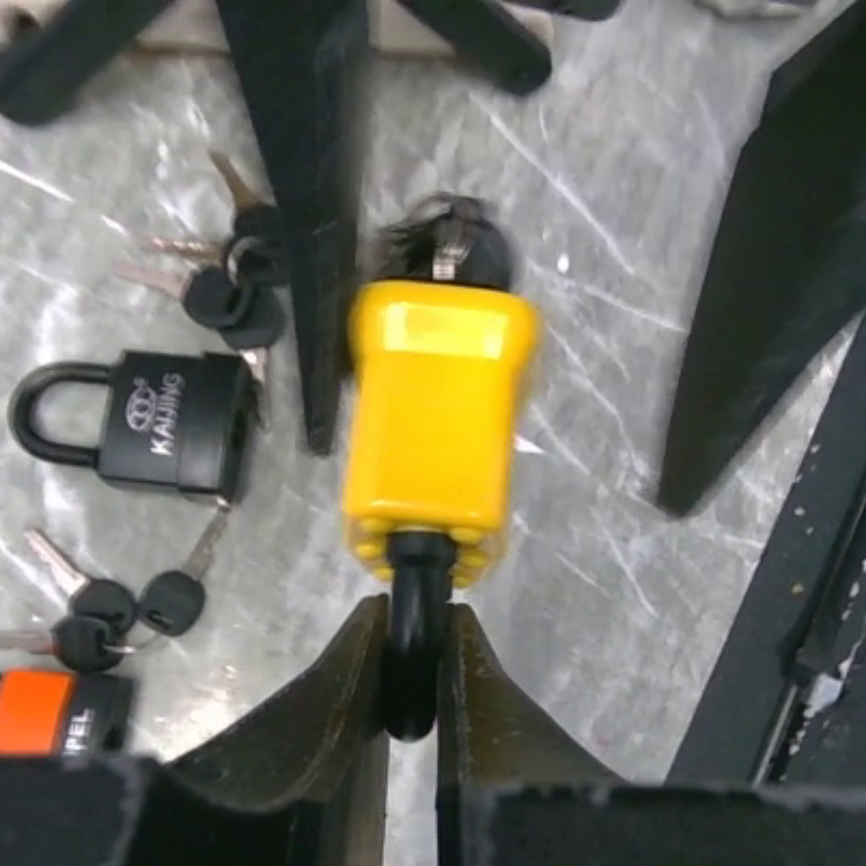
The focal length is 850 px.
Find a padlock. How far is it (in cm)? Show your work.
Location: (184, 410)
Endpoints: (124, 484), (139, 352)
Span in pixels = sqrt((139 - 124)^2 + (484 - 352)^2) = 133 px
Actual span: about 5.2 cm
Distance from the camera = focal length * actual span / span in pixels = 850 * 5.2 / 133 = 33.2 cm
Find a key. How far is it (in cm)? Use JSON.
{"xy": [98, 597], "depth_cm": 31.8}
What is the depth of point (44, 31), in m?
0.309
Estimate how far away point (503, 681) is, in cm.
10.5
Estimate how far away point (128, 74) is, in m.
0.375
